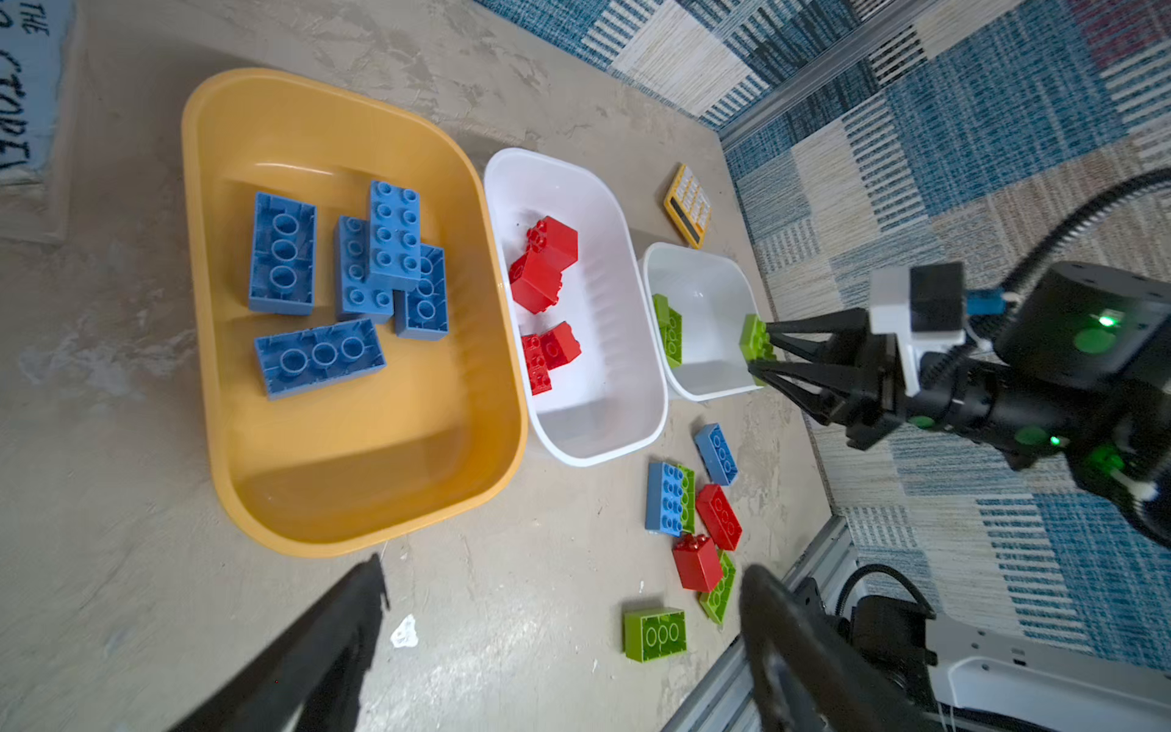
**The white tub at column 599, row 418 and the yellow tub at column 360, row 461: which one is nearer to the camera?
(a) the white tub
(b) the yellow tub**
(b) the yellow tub

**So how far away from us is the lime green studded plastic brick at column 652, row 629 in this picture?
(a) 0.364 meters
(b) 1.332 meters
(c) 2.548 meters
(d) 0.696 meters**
(a) 0.364 meters

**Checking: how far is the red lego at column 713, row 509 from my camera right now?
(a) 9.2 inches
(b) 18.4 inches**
(b) 18.4 inches

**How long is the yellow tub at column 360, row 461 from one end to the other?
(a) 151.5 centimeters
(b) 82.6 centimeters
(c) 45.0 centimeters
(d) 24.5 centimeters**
(d) 24.5 centimeters

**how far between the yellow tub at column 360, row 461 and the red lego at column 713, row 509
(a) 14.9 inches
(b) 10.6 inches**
(a) 14.9 inches

